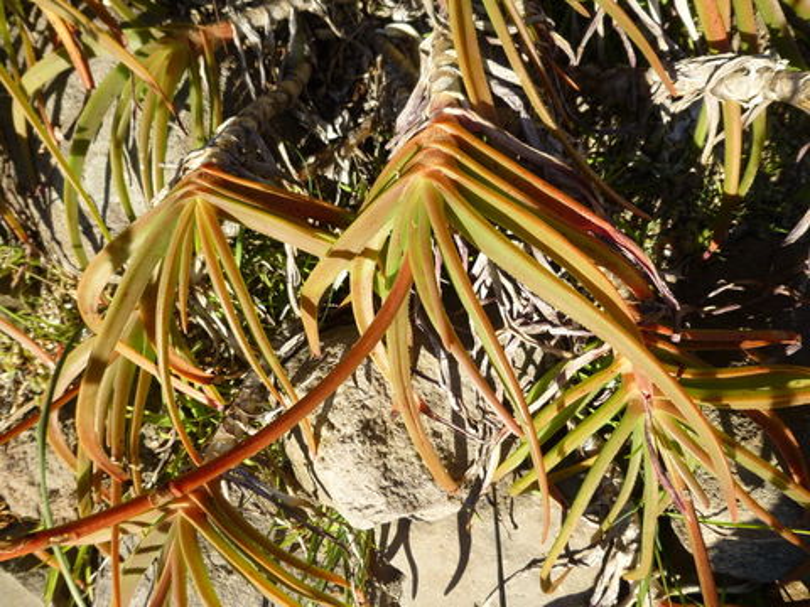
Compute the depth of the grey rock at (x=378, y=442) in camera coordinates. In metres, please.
0.921
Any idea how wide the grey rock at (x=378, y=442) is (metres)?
0.180
